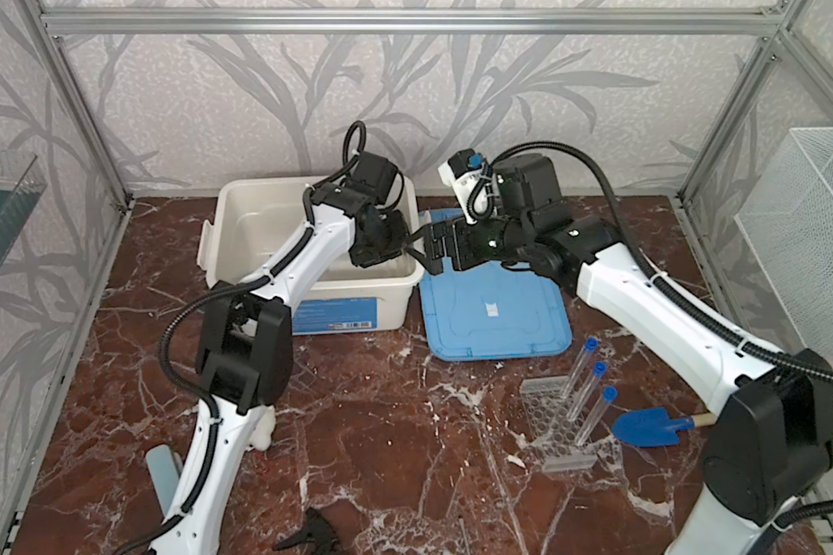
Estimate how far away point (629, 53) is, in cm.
104.7
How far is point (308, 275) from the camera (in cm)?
70.0
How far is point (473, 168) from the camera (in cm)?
75.3
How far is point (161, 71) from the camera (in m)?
1.057
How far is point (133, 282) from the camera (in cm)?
110.0
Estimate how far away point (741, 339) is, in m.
0.498
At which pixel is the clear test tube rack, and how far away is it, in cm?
(550, 431), 91.6 cm
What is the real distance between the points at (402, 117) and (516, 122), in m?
0.223
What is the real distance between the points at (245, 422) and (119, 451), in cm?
36.4
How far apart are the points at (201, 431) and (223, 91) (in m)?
0.662
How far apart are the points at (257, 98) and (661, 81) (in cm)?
74.2
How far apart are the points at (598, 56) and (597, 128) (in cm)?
16.4
